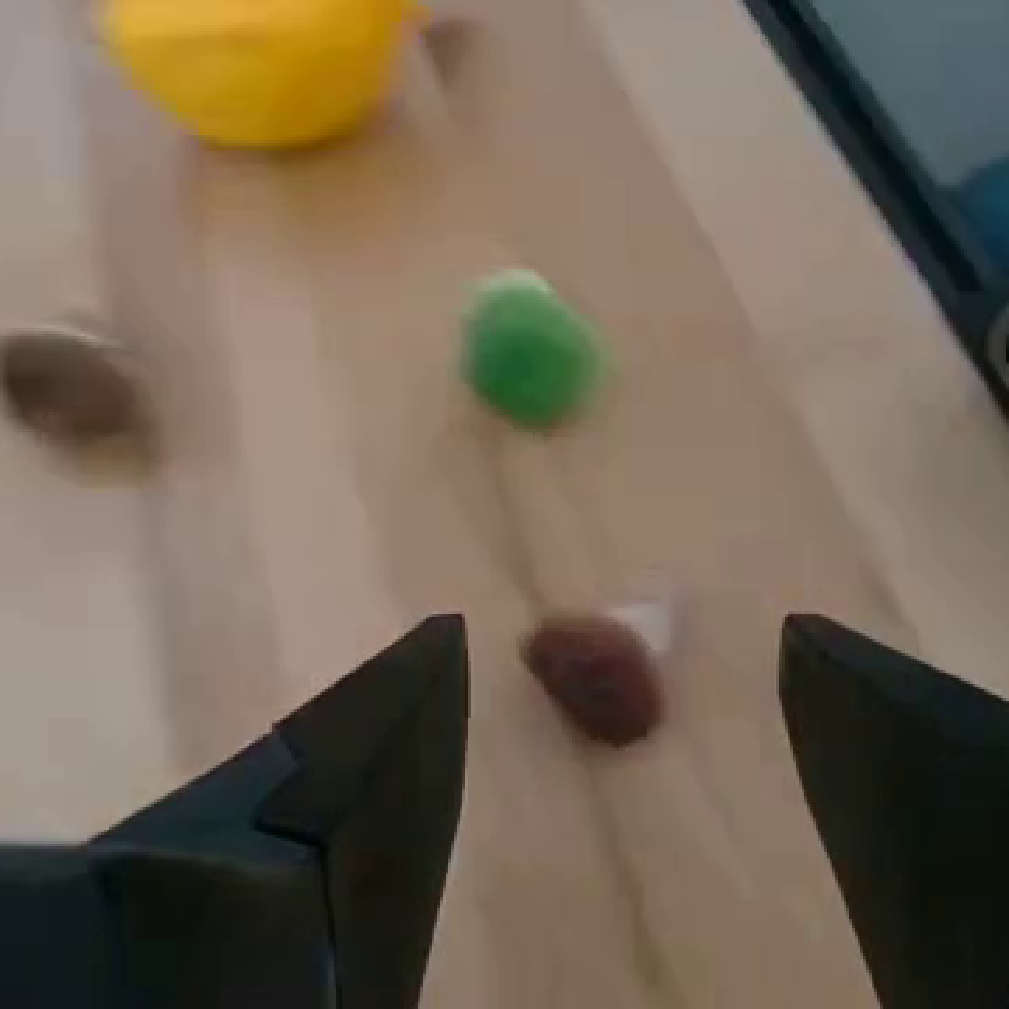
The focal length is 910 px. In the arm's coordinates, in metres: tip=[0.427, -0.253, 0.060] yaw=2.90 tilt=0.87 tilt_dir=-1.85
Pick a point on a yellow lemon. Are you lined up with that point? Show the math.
Yellow lemon: at (262, 57)
Going straight down, the gripper lands at: (586, 791)
Offset right in the image ≈ -0.072 m
Offset up in the image ≈ 0.151 m
Image right, in the arm's axes = (cos(yaw), sin(yaw)) = (cos(2.90), sin(2.90)) = (-0.971, 0.239)
Image up, in the arm's axes = (-sin(yaw), cos(yaw)) = (-0.239, -0.971)
Move = offset right * image right + offset up * image up = -0.072 * (-0.971, 0.239) + 0.151 * (-0.239, -0.971) = (0.034, -0.164) m
Goal = tip + move = (0.427, -0.253) + (0.034, -0.164) = (0.461, -0.417) m
Length of the move = sqrt(0.034^2 + (-0.164)^2) = 0.167 m
Lined up (within 0.02 m)? 0.167 >= 0.02, so no
